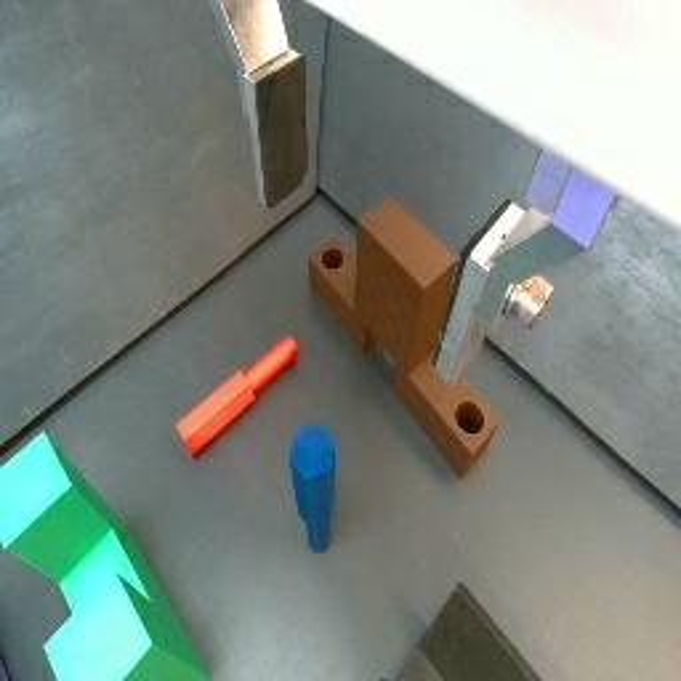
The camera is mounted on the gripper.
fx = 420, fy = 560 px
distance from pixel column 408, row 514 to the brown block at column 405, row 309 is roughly 106 mm
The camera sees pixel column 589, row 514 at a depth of 286 mm.
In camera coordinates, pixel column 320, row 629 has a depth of 253 mm.
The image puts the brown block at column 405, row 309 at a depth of 269 mm.
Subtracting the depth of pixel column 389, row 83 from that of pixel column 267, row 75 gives -236 mm.
